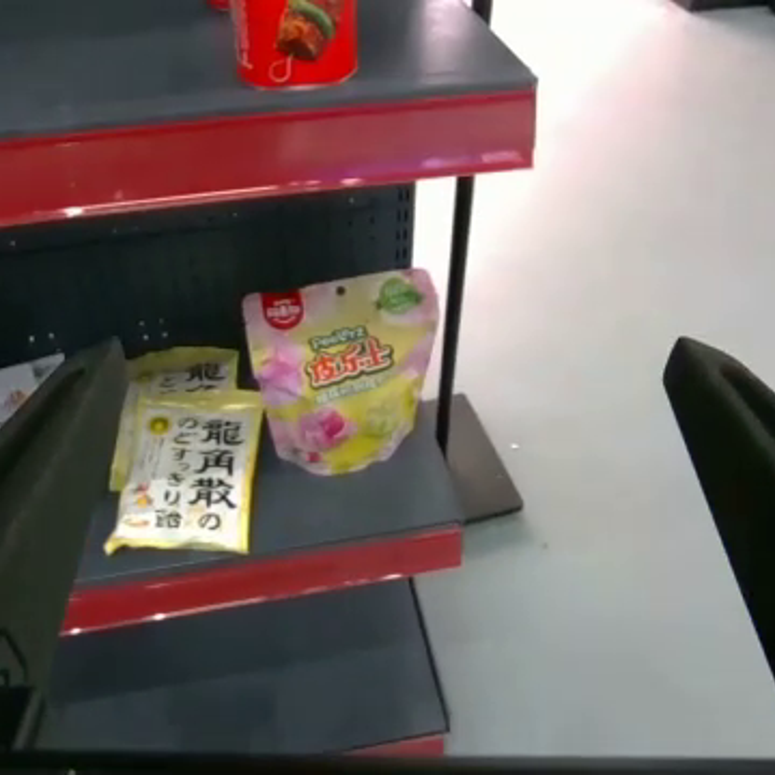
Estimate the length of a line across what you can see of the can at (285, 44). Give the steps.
True span ≈ 5.9 cm
Edge pixels: (237, 44), (356, 44)
Apparent span = 356 − 237 = 119 px
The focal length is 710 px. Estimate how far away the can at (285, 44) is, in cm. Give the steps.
Depth = focal length × true span / apparent span = 710 × 5.9 / 119 = 35.2 cm
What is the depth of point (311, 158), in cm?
35.7
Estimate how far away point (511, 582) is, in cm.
120.9
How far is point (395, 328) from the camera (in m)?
0.624
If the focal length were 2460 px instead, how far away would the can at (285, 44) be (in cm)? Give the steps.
Depth = focal length × true span / apparent span = 2460 × 5.9 / 119 = 122.0 cm
